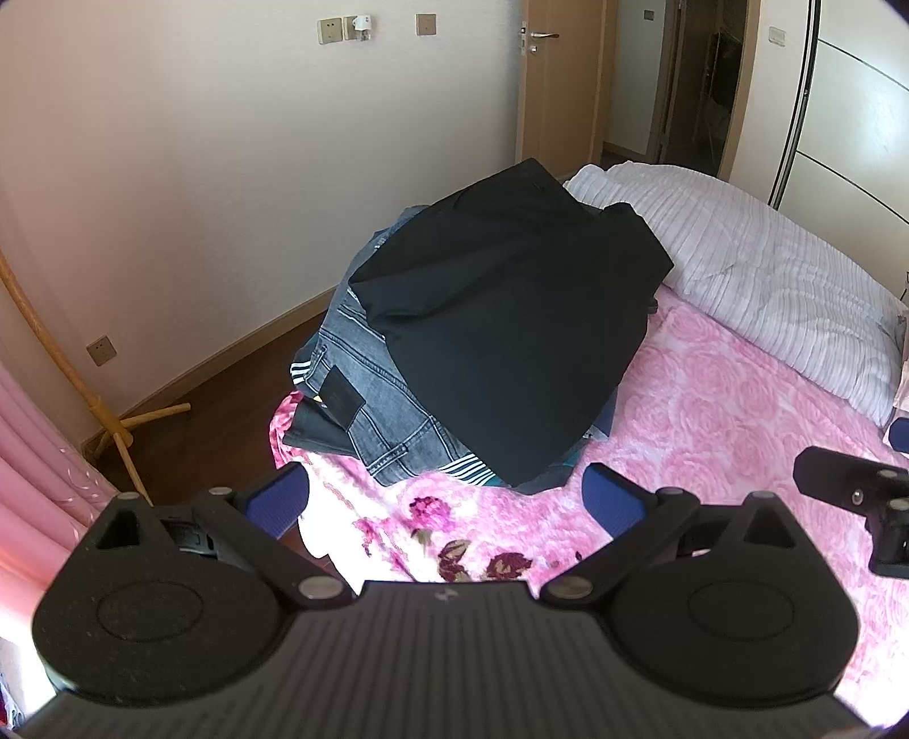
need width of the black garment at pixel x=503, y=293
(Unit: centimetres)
32.0 cm
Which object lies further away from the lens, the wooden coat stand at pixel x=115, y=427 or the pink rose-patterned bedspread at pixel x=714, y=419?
the wooden coat stand
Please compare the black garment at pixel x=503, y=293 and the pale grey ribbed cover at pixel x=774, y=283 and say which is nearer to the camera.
the black garment
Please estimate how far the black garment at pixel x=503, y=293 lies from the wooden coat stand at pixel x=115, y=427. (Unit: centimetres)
121.7 cm
